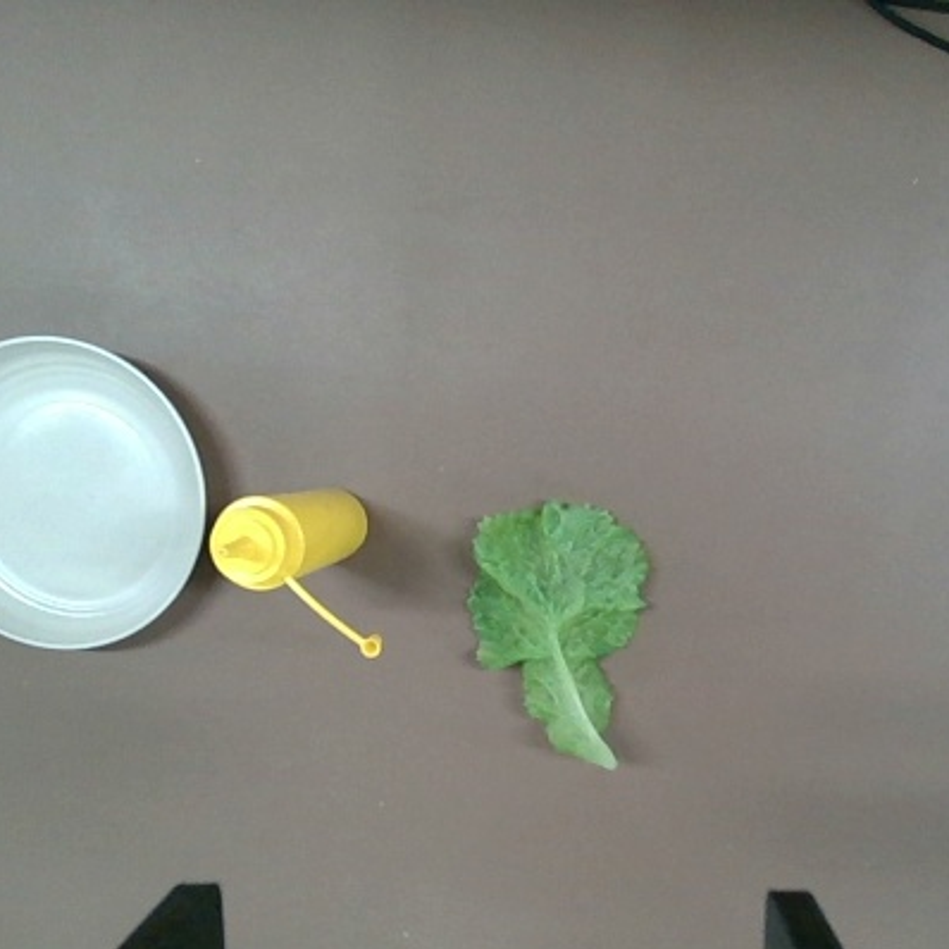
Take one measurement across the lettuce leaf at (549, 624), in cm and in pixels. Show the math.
True size: about 14.1 cm
Endpoints: (532, 719), (571, 503)
Apparent size = sqrt((571 - 532)^2 + (719 - 503)^2) = 219 px
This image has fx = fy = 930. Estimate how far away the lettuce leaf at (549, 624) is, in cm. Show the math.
Distance = focal length * true size / apparent size = 930 * 14.1 / 219 = 59.9 cm
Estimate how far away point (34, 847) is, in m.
0.65
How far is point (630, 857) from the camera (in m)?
0.63
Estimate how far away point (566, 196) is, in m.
0.57
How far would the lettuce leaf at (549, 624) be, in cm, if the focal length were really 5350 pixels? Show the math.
Distance = focal length * true size / apparent size = 5350 * 14.1 / 219 = 344.5 cm
